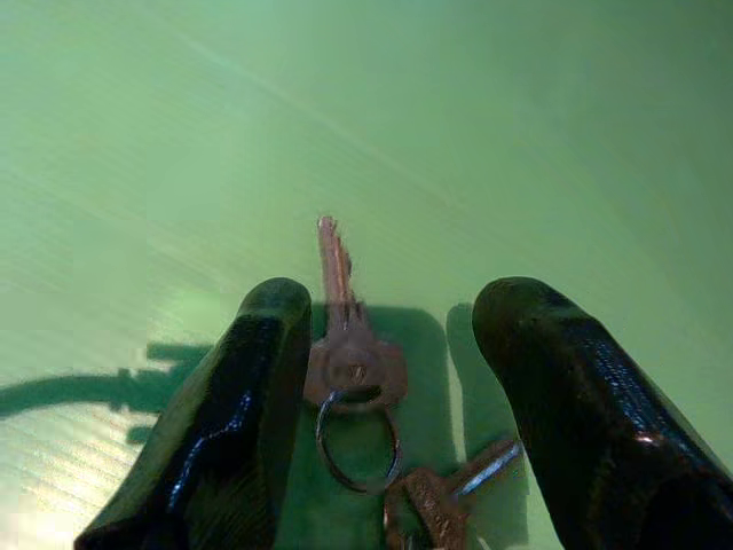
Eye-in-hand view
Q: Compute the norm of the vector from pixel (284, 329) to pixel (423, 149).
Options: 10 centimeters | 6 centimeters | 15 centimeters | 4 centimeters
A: 10 centimeters
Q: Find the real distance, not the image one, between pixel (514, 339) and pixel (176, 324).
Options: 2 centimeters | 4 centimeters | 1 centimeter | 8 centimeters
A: 8 centimeters
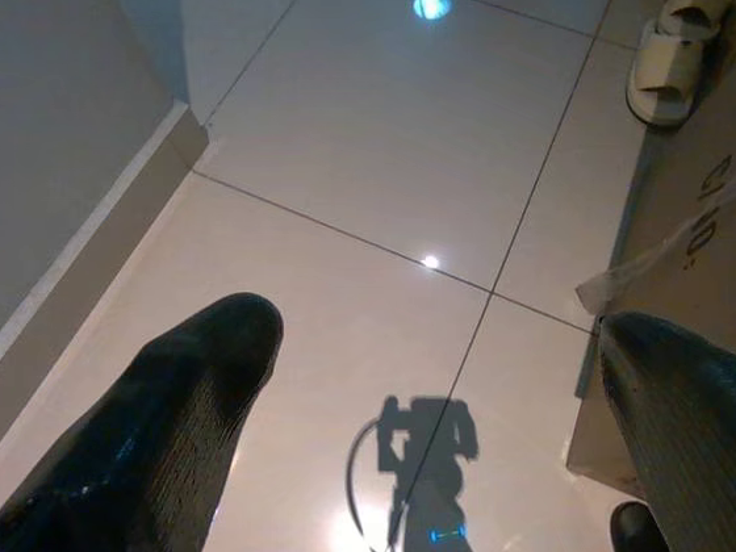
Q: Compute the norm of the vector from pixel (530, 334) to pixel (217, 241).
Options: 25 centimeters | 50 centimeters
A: 50 centimeters
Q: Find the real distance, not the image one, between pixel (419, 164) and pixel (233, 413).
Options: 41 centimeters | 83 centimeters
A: 83 centimeters
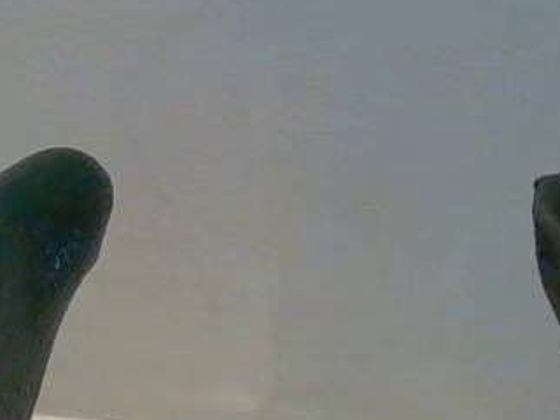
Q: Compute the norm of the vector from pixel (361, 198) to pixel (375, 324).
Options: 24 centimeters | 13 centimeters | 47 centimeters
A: 13 centimeters
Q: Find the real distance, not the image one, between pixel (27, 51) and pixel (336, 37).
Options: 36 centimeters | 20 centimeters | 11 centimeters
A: 11 centimeters
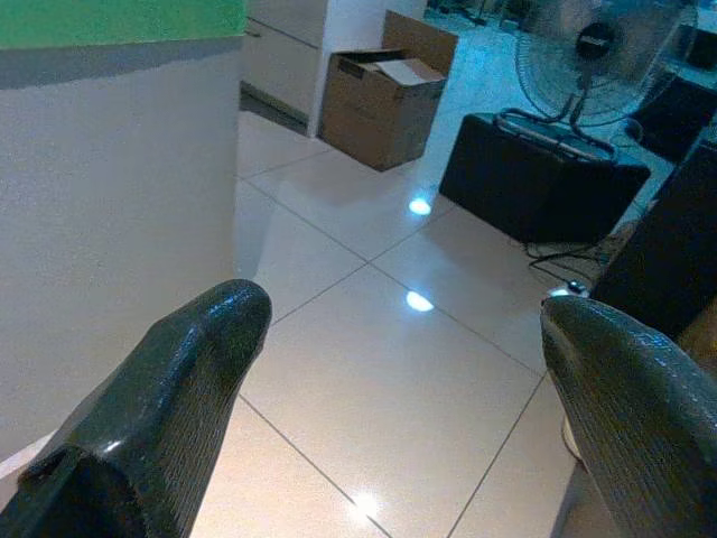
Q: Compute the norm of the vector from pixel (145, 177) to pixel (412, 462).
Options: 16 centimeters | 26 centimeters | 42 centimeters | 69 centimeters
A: 69 centimeters
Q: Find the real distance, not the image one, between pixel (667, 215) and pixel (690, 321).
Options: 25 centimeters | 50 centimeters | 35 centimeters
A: 25 centimeters
